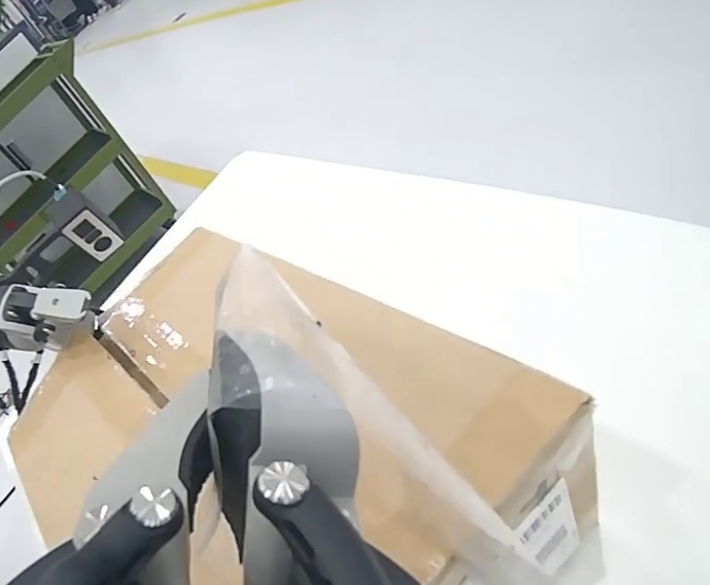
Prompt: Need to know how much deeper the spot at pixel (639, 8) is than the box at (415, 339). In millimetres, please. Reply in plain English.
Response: By about 1593 mm.

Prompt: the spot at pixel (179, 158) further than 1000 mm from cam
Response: yes

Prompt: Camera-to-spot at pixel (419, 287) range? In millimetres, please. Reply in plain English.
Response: I'd say 487 mm.

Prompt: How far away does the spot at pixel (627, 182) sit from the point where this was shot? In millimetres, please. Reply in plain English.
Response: Depth: 1372 mm.

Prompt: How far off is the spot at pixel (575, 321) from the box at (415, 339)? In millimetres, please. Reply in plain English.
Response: 205 mm or so.

